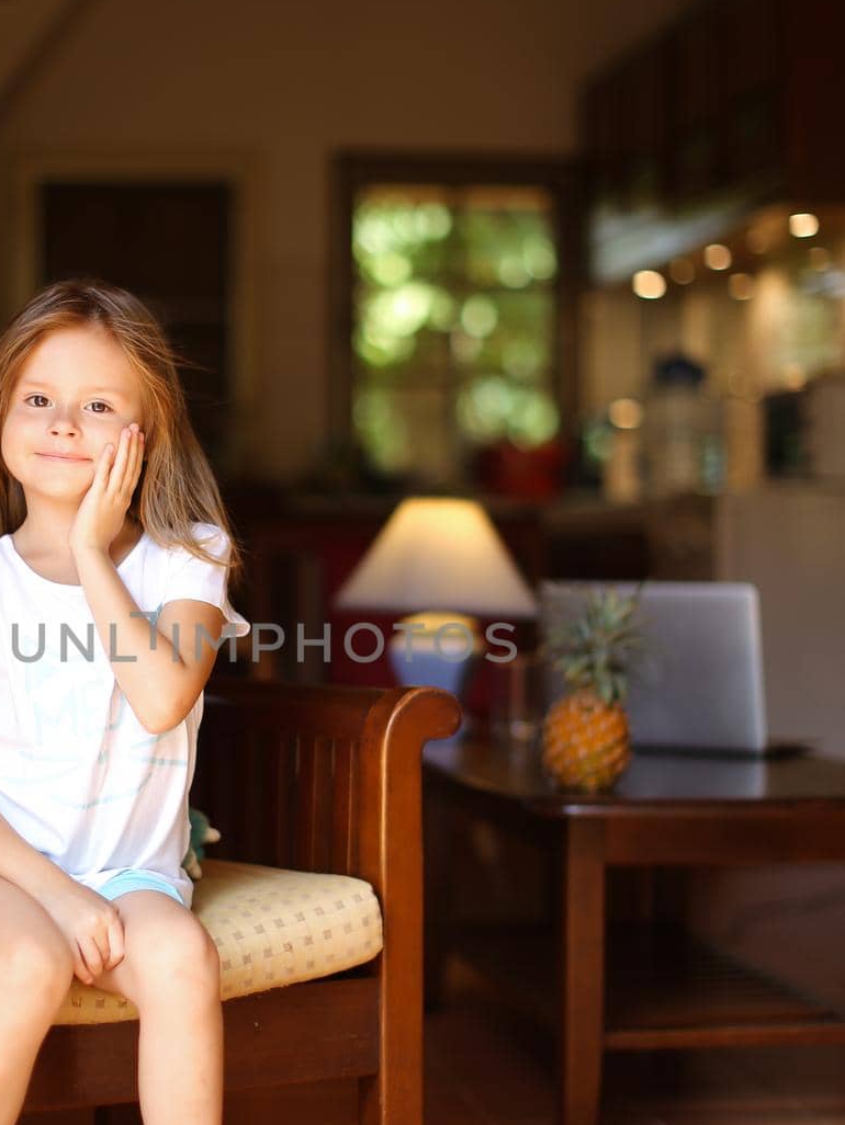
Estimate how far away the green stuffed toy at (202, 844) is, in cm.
214.5
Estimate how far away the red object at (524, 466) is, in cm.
715.6
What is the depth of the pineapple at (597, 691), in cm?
275.2
